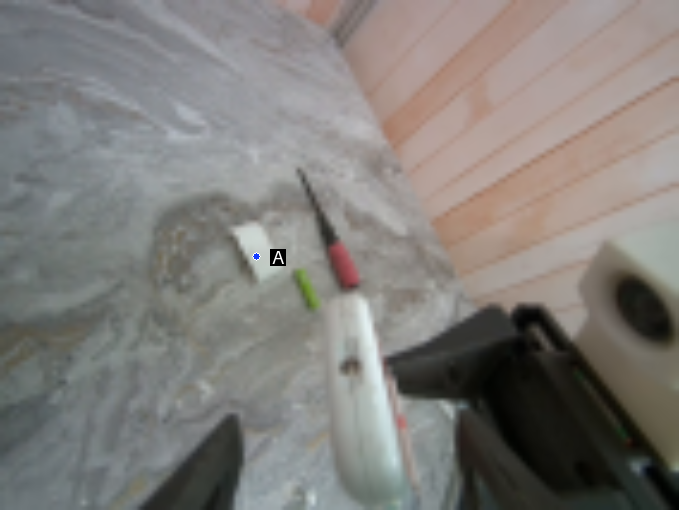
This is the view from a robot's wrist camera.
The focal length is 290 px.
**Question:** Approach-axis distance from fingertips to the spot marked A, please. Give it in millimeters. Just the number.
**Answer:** 183

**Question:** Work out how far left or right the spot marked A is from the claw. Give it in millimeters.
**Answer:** 84 to the left

